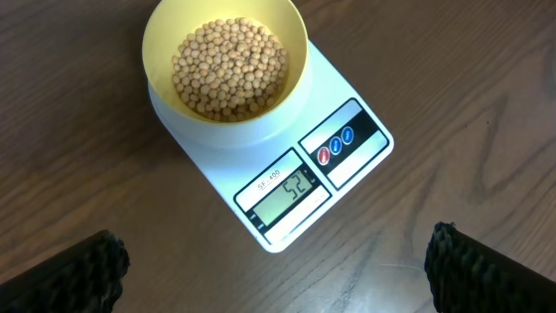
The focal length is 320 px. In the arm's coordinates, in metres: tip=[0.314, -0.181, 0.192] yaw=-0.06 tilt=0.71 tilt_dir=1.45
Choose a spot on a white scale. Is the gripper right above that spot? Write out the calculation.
White scale: at (282, 178)
Going straight down, the gripper lands at: (263, 228)
Gap right in the image ≈ 0.016 m
Gap up in the image ≈ 0.042 m
Image right, in the arm's axes = (cos(yaw), sin(yaw)) = (cos(-0.06), sin(-0.06)) = (0.998, -0.060)
Image up, in the arm's axes = (-sin(yaw), cos(yaw)) = (0.060, 0.998)
Move = gap right × image right + gap up × image up = 0.016 × (0.998, -0.060) + 0.042 × (0.060, 0.998) = (0.018, 0.041) m
Target = tip + move = (0.314, -0.181) + (0.018, 0.041) = (0.332, -0.140) m
Length of the move = √(0.018² + 0.041²) = 0.045 m
Lined up (within 0.02 m)? 0.045 ≥ 0.02, so no
